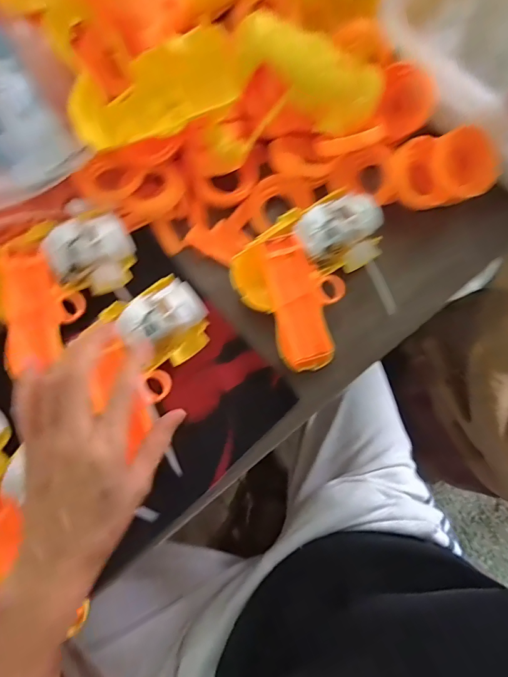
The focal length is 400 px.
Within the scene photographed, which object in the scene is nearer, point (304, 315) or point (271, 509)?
point (304, 315)

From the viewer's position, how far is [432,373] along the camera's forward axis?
596 mm

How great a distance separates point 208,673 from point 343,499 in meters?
0.213

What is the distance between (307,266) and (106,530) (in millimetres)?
252

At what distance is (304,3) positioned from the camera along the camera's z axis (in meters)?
0.347

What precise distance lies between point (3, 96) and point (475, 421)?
627 mm

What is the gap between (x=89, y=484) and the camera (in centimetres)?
23.8

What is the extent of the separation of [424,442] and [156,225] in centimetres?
51.4

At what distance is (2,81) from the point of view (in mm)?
323

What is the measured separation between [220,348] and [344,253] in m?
0.140

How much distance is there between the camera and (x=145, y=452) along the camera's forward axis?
0.273m

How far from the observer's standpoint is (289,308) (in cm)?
35.1

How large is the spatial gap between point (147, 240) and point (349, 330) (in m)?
0.214

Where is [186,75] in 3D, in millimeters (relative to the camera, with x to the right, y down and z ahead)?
(-56, -218, 331)

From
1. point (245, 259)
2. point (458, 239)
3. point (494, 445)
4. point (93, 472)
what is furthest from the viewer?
point (494, 445)

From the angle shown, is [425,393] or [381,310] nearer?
[381,310]

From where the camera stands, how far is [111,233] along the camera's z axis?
1.147 ft

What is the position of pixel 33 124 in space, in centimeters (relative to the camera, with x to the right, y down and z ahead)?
(-18.5, -17.9, 33.5)

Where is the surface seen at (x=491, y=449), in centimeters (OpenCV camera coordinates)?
(30.9, 14.5, 52.1)

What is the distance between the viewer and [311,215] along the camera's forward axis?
0.353 meters

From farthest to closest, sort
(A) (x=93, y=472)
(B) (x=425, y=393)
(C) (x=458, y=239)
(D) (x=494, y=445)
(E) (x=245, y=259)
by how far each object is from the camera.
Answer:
1. (B) (x=425, y=393)
2. (D) (x=494, y=445)
3. (C) (x=458, y=239)
4. (E) (x=245, y=259)
5. (A) (x=93, y=472)

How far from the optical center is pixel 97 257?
348 millimetres

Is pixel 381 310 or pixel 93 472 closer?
pixel 93 472
